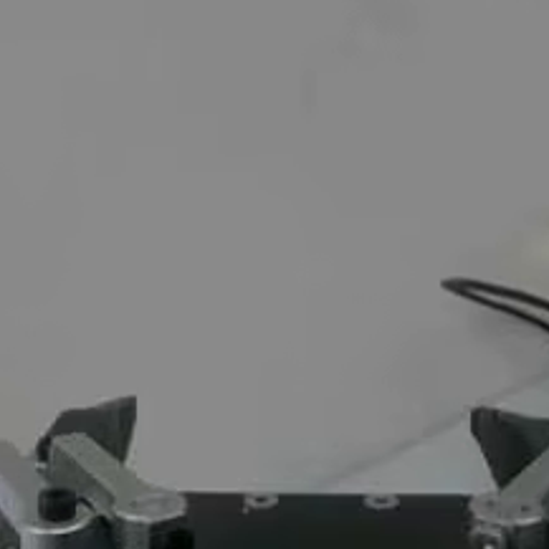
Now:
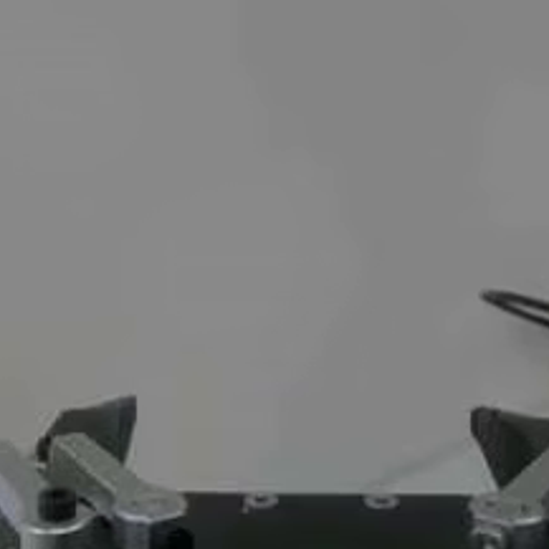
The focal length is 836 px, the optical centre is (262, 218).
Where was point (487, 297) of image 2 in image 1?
[446, 285]
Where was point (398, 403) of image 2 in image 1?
[360, 393]
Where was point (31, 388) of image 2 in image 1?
out of view
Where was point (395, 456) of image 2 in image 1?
[359, 447]
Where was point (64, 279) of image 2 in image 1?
[18, 277]
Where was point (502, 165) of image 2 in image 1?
[458, 153]
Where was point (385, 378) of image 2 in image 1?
[347, 368]
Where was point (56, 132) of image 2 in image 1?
[7, 127]
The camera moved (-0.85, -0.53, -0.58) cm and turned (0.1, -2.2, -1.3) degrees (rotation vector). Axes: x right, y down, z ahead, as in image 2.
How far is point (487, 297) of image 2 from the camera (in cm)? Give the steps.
In image 1: (446, 285)
Lens distortion: small
Corrected for the turn = (446, 285) rotated by (-0.1, 2.2, 1.3) degrees = (478, 292)
Shift in x = 478 - 487 = -9 px, too small to triangulate
Estimated depth ≈ 68.1 cm
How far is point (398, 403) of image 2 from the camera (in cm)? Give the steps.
In image 1: (360, 393)
Lens distortion: small
Corrected for the turn = (360, 393) rotated by (-0.1, 2.2, 1.3) degrees = (389, 398)
Shift in x = 389 - 398 = -9 px, too small to triangulate
Estimated depth ≈ 69.1 cm
